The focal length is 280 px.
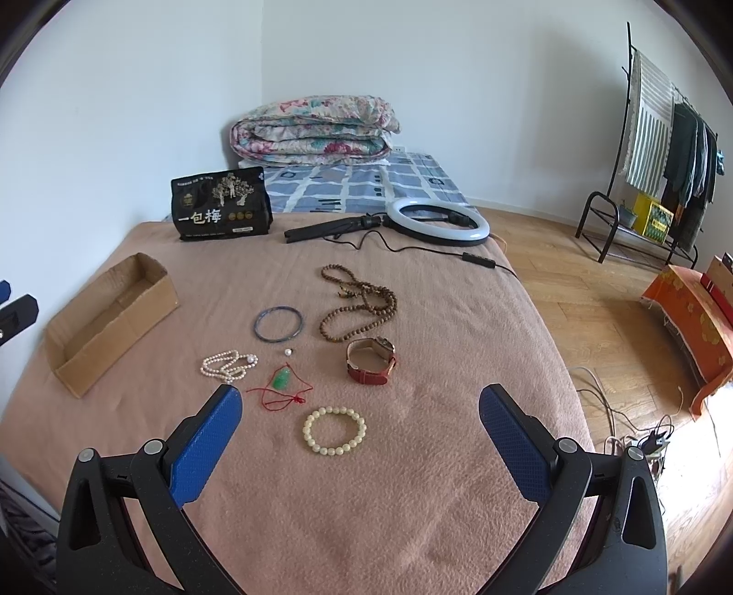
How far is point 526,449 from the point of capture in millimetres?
67

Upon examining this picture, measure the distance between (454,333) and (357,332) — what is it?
0.134 metres

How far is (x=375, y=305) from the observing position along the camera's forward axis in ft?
1.352

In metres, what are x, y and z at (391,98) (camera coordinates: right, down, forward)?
(0.174, -1.166, 1.275)

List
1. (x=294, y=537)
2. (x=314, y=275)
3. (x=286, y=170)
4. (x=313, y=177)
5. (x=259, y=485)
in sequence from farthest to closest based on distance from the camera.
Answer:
(x=286, y=170) → (x=313, y=177) → (x=314, y=275) → (x=259, y=485) → (x=294, y=537)

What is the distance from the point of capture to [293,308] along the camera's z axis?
1.316 feet

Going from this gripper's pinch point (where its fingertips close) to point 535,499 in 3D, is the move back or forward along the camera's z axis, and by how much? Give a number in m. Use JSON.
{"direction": "back", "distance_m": 0.074}

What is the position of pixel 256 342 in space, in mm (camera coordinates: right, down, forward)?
(-138, 50, 351)

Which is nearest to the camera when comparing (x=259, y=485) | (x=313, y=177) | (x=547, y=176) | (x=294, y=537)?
(x=294, y=537)

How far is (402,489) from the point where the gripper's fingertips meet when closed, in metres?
0.167

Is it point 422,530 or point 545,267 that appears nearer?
point 422,530

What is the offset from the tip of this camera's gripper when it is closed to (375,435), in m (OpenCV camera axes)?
(0.013, 0.096, 0.135)

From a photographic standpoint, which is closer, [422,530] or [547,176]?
[422,530]

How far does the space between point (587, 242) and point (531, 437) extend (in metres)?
2.077

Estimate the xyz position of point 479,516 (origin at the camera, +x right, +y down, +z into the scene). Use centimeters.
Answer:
(11.2, 20.0, 19.3)

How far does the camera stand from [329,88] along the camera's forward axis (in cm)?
124.4

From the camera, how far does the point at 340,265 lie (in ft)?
1.627

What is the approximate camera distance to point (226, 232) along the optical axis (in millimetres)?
566

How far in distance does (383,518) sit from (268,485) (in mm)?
111

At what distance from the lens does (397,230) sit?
59.9cm

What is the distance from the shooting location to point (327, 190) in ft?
2.829

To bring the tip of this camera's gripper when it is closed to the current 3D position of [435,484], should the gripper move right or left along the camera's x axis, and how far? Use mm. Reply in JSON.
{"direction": "right", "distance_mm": 70}

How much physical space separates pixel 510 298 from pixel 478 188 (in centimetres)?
145.8

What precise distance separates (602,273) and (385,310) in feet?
5.066

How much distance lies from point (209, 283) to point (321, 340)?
0.828ft

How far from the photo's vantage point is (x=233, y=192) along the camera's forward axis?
0.528m

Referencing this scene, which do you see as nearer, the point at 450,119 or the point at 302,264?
the point at 302,264
